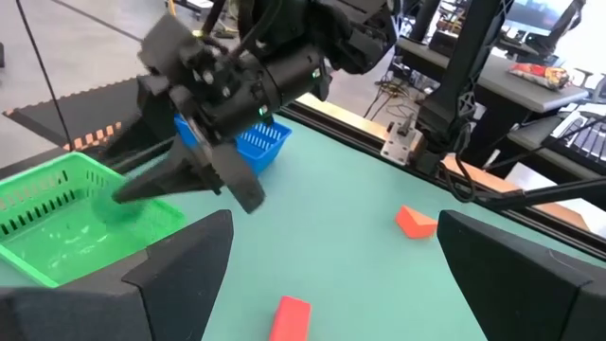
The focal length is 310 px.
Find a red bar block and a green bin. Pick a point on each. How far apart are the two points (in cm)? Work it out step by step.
Red bar block: pixel (294, 313), depth: about 28.8 cm
Green bin: pixel (70, 232), depth: about 31.7 cm
Gap across the image: about 24.5 cm
Depth gap = 31.7 - 28.8 = 2.9 cm
Total distance = sqrt(gap across the image^2 + depth gap^2) = sqrt(24.5^2 + 2.9^2) = 24.7 cm
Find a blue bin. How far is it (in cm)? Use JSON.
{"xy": [259, 142], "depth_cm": 52.0}
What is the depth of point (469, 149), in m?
0.85
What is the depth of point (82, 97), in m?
2.02
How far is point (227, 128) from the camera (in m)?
0.25
